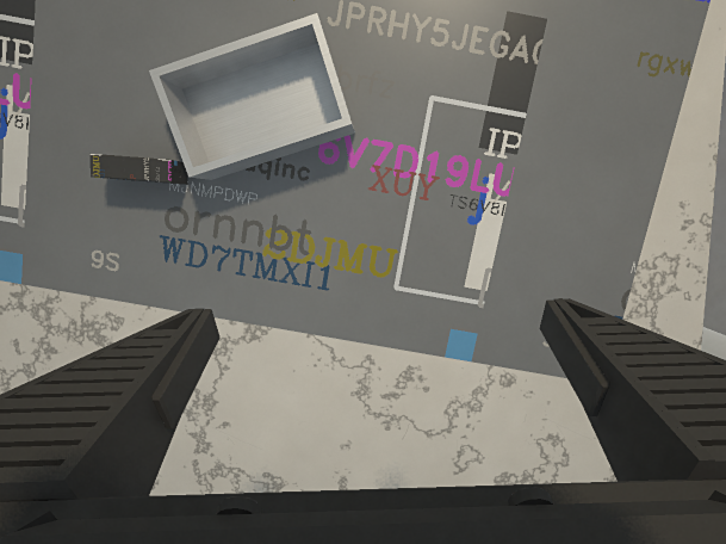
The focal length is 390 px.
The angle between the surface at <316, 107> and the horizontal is 0 degrees.
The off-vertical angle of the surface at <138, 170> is 90 degrees.
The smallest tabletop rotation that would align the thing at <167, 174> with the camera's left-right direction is 4 degrees.
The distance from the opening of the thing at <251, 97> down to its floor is 2.7 cm.
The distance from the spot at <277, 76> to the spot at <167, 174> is 9.6 cm.
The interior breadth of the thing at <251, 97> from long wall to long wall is 5.6 cm.
